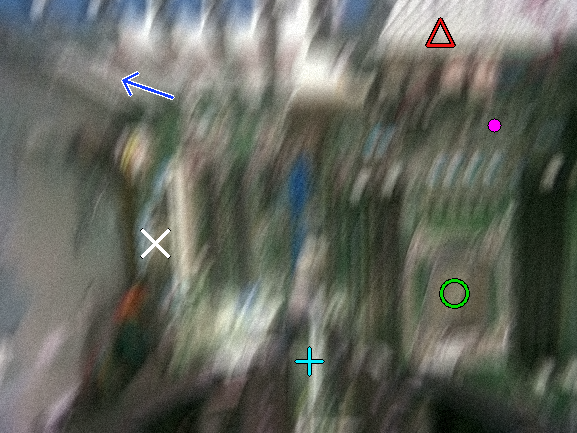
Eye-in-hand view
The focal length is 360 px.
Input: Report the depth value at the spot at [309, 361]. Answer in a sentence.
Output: It's about 0.126 meters away.
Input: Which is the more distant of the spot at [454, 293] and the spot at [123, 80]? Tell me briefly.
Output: the spot at [454, 293]
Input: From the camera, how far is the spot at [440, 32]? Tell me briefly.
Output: About 0.189 meters from the camera.
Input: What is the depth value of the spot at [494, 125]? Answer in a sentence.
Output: That's 0.253 meters.
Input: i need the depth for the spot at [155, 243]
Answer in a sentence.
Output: It's 0.250 meters away.
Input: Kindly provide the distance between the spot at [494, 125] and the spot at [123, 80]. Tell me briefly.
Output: Around 0.245 meters, point to point.
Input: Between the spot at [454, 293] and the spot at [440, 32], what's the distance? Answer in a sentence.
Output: The distance is about 0.177 meters.
